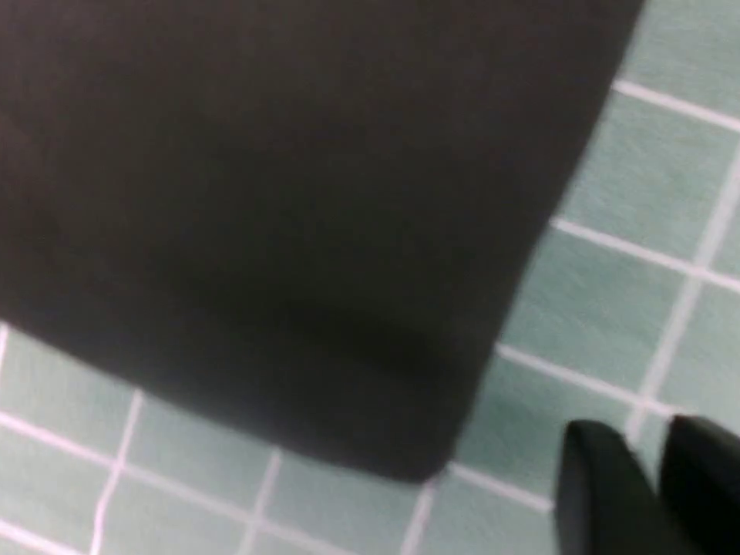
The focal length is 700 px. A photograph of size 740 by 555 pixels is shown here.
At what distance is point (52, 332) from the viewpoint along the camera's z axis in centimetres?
21.5

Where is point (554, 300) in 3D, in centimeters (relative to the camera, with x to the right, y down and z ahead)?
(5.2, 0.6, 19.5)

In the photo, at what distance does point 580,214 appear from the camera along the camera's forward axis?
0.191 meters

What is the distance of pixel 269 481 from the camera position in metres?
0.215

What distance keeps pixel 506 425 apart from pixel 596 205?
0.222 ft

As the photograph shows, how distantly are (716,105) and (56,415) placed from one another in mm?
211

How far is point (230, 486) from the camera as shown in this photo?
21.7cm

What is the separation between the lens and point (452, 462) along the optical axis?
20.6 cm

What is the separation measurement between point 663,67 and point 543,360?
3.31 inches

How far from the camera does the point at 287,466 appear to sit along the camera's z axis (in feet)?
0.702

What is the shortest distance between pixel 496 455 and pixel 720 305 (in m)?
0.075

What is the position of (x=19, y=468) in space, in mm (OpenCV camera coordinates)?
(-112, 61, 225)

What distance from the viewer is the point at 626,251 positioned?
19.0 cm

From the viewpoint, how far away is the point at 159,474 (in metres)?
0.219

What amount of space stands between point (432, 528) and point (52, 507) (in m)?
0.122

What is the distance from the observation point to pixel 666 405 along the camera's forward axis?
0.639ft

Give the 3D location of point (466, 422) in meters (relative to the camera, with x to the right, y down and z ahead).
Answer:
(0.028, 0.043, 0.203)

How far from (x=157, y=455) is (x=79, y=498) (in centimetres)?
3.1
